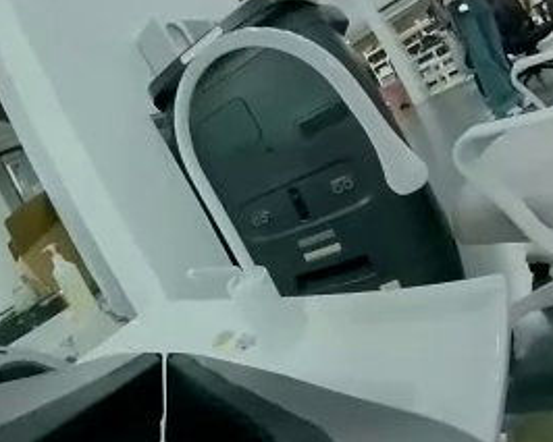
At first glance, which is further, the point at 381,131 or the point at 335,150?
the point at 335,150

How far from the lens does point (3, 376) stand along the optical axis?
15.0 centimetres

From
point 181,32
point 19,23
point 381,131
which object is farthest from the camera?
point 181,32

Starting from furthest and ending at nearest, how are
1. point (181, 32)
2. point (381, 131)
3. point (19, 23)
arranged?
point (181, 32) → point (19, 23) → point (381, 131)

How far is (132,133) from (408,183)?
28.77 inches

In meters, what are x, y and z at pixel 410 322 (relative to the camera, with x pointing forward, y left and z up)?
(0.350, -0.150, -0.109)

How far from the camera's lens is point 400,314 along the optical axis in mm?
368

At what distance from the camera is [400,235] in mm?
809

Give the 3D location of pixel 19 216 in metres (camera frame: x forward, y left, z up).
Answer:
(1.292, 1.344, 0.006)

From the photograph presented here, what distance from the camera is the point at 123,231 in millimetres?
689

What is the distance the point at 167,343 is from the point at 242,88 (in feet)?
2.06

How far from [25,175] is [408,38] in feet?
20.05

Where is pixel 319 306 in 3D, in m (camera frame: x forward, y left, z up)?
(0.453, -0.062, -0.118)

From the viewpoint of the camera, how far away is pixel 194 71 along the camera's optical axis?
27.3cm

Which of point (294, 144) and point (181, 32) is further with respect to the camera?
point (181, 32)

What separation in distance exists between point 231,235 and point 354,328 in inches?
7.31

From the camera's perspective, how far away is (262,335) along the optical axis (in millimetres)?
407

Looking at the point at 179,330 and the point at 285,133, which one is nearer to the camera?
the point at 179,330

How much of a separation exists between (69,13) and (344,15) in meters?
0.79

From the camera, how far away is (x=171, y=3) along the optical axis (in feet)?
7.95

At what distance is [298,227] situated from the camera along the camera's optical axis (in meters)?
0.86

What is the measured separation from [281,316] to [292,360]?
5.6 cm

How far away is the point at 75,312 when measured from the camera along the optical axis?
0.88m
